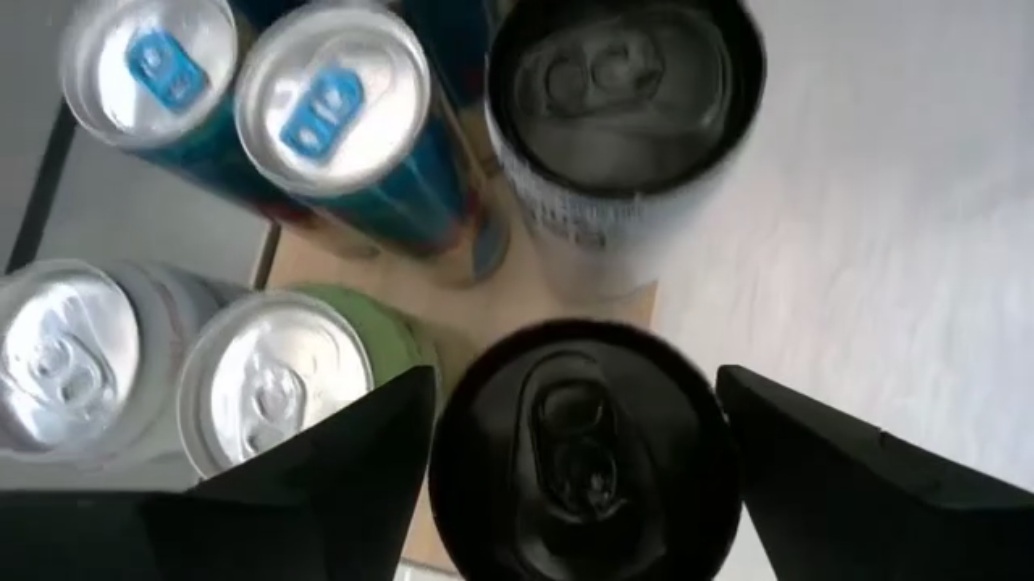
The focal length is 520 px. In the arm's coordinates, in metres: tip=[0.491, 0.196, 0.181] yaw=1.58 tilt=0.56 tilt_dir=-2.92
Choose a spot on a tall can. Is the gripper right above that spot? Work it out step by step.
Tall can: at (626, 79)
Going straight down, the gripper lands at: (570, 386)
Offset right in the image ≈ 0.013 m
Offset up in the image ≈ 0.057 m
Image right, in the arm's axes = (cos(yaw), sin(yaw)) = (cos(1.58), sin(1.58)) = (-0.009, 1.000)
Image up, in the arm's axes = (-sin(yaw), cos(yaw)) = (-1.000, -0.009)
Move = offset right * image right + offset up * image up = 0.013 * (-0.009, 1.000) + 0.057 * (-1.000, -0.009) = (-0.057, 0.012) m
New position = tip + move = (0.491, 0.196) + (-0.057, 0.012) = (0.434, 0.208) m
Length of the move = sqrt((-0.057)^2 + 0.012^2) = 0.058 m
Lined up (within 0.02 m)? 0.058 >= 0.02, so no
